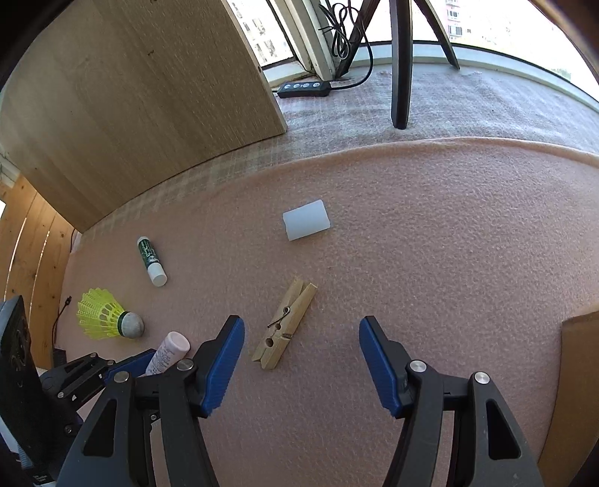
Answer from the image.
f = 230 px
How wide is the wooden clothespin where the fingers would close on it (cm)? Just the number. 1.5
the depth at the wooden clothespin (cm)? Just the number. 13.3
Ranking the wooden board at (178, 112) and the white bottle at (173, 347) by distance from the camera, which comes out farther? wooden board
